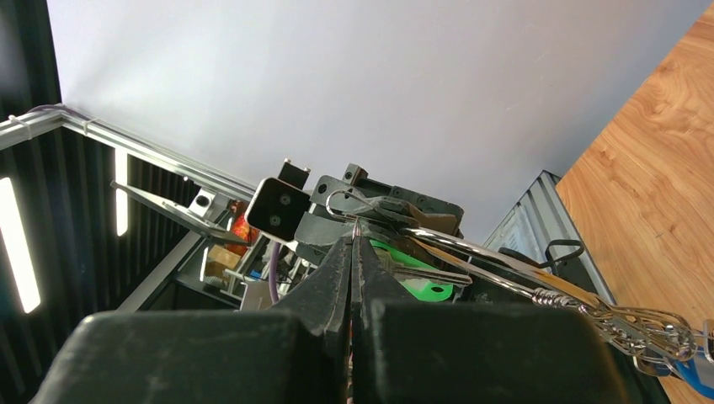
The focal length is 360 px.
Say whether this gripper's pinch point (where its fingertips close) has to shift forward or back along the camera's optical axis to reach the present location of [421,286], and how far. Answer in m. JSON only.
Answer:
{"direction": "forward", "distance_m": 0.049}

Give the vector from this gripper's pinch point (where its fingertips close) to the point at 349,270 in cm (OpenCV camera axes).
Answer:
(0.5, 0.2, -4.6)

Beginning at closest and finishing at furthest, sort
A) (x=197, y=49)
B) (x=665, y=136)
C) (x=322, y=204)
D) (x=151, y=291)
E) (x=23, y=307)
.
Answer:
(x=322, y=204)
(x=665, y=136)
(x=197, y=49)
(x=23, y=307)
(x=151, y=291)

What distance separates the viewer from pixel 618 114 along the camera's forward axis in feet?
1.63

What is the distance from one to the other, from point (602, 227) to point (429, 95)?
31.6 centimetres

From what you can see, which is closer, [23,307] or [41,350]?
[23,307]

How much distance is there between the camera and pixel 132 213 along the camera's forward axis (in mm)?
3708

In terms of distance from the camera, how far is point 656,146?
1.351 ft

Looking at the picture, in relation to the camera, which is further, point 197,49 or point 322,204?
point 197,49

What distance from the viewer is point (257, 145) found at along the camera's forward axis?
0.71 metres

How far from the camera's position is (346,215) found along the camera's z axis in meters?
0.21

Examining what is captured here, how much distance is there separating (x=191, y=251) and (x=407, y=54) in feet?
15.93

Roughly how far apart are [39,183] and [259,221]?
10.594 ft

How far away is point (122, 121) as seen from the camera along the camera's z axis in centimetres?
74.6

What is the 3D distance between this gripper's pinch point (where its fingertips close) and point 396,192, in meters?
0.10

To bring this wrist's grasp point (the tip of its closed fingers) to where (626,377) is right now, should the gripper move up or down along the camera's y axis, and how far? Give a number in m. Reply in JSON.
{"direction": "down", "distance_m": 0.141}

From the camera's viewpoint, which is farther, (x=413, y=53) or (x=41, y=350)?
(x=41, y=350)

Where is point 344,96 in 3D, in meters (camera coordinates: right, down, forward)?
(-0.015, -0.179, 0.626)

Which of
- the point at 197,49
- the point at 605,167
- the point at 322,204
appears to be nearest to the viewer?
the point at 322,204

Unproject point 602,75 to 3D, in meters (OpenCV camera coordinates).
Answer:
(0.367, -0.184, 0.527)

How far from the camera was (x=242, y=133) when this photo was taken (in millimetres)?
706

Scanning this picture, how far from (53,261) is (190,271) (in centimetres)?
177.2

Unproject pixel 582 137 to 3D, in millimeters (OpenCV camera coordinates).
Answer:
(373, -102, 584)

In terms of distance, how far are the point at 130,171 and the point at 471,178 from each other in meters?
3.56

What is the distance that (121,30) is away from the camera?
0.63 metres

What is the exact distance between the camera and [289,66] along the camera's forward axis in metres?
0.61
